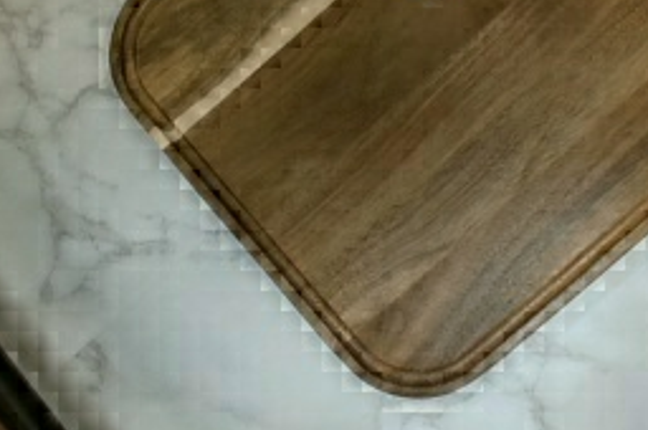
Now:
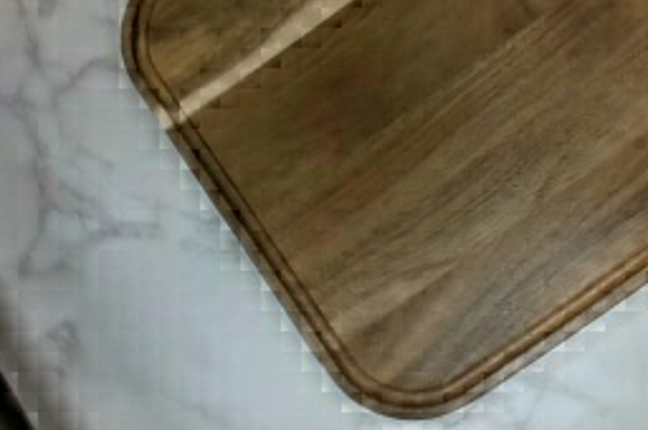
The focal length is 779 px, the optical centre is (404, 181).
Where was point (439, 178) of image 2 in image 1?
[428, 169]
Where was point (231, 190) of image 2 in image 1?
[232, 201]
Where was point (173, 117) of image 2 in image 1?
[169, 136]
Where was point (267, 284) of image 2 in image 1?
[276, 286]
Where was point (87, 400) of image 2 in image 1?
[119, 412]
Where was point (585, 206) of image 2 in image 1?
[569, 181]
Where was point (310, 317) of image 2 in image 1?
[320, 313]
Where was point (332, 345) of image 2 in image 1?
[345, 336]
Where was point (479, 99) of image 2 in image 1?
[459, 90]
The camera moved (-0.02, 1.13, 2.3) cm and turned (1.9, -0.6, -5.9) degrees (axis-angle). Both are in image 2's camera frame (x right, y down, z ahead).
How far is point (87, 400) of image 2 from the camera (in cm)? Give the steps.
Match in image 1: (119, 412)
Lens distortion: small
Without the rotation = (119, 412) rotated by (-1.9, 0.6, 5.9) degrees = (102, 409)
Disparity in x = 102 - 87 = 15 px
Pixels from centre = 102 - 404 = -302 px
Depth = (focal length · move right - pixels from centre · move ahead) / disparity = (779 · (-0.02) - (-302) · 2.3) / 15 = (-15.58 - (-694.6)) / 15 = 679.02 / 15 = 45.3 cm
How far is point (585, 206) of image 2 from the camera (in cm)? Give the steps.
Match in image 1: (569, 181)
Lens distortion: small
Without the rotation = (569, 181) rotated by (-1.9, 0.6, 5.9) degrees = (575, 224)
Disparity in y = 224 - 206 = 18 px
Pixels from centre = 224 - 181 = 43 px
Depth = (focal length · move down - pixels from centre · move ahead) / disparity = (779 · 1.13 - 43 · 2.3) / 18 = (880.27 - 98.9) / 18 = 781.37 / 18 = 43.4 cm
